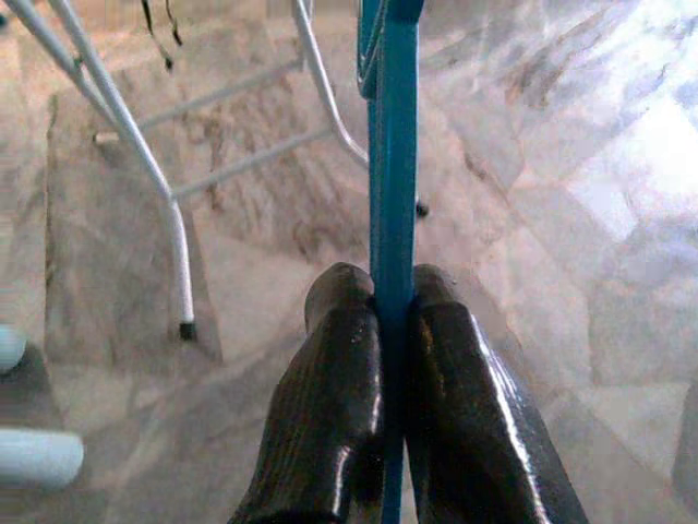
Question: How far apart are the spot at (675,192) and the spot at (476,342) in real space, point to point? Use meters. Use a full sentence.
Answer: The spot at (675,192) and the spot at (476,342) are 1.029 meters apart.

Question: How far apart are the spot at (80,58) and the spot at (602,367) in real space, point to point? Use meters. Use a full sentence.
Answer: The spot at (80,58) and the spot at (602,367) are 0.916 meters apart.

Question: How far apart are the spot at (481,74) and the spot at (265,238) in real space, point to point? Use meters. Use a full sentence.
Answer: The spot at (481,74) and the spot at (265,238) are 0.666 meters apart.

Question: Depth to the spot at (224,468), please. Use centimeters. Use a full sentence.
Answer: In camera coordinates, the spot at (224,468) has a depth of 65.8 centimeters.

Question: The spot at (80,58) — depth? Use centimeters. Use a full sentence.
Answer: The distance from the camera to the spot at (80,58) is 62.3 centimeters.

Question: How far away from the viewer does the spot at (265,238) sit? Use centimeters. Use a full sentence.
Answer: The spot at (265,238) appears at a camera distance of 86.4 centimeters.

